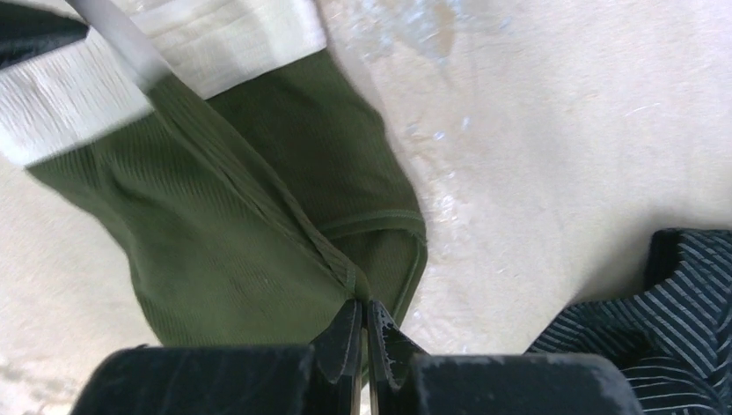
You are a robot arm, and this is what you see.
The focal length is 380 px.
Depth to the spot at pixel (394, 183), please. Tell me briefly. The depth is 7.4 inches.
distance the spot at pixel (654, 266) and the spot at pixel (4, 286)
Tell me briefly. Roughly 14.2 inches in a straight line.
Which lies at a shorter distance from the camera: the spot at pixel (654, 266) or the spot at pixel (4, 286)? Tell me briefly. The spot at pixel (654, 266) is in front.
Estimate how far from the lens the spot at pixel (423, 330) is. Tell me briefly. It's about 8.7 inches away.
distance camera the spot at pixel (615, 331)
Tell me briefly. It's 7.5 inches away.
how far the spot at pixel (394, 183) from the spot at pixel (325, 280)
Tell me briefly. 2.3 inches or so.
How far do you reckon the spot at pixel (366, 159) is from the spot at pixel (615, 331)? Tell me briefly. I get 6.1 inches.
